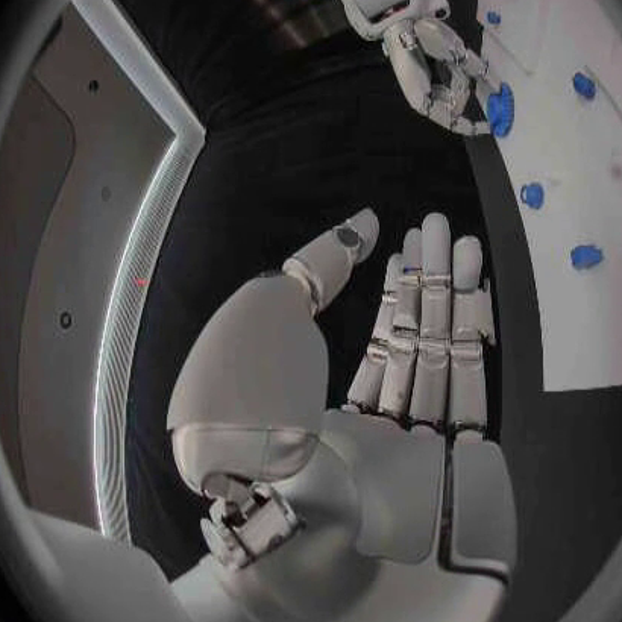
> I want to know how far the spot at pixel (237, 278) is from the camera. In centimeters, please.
80.4 centimeters
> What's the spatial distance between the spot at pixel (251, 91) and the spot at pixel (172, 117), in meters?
0.639 meters
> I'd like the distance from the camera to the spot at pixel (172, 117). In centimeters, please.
109.2 centimeters
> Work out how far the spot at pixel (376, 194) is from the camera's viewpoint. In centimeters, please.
63.6 centimeters
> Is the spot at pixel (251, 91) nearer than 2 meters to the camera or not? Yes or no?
yes
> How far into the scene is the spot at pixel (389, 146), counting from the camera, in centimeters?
66.4 centimeters
